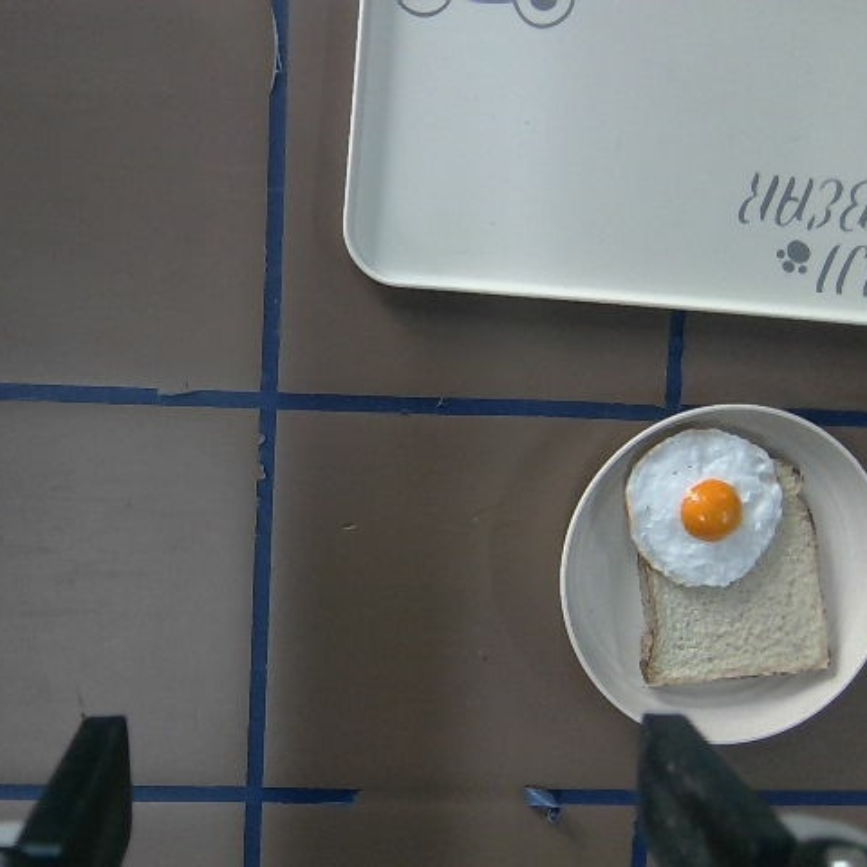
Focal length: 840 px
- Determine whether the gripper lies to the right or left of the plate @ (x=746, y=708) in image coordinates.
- left
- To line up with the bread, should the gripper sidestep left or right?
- right
